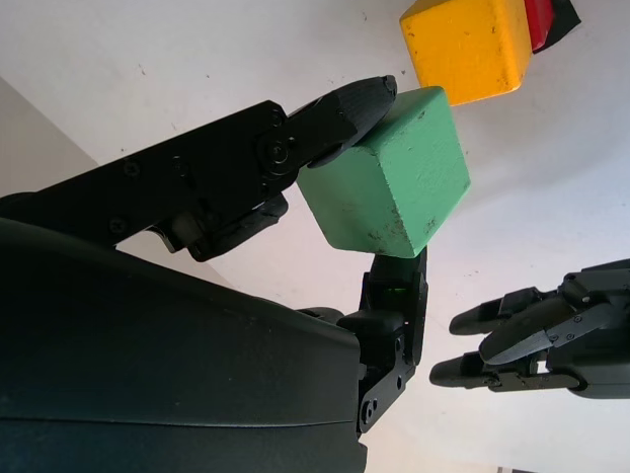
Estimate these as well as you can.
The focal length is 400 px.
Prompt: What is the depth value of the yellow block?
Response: 17.9 centimeters

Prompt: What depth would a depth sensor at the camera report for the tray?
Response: not visible

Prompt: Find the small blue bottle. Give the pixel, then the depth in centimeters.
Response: no small blue bottle in this image

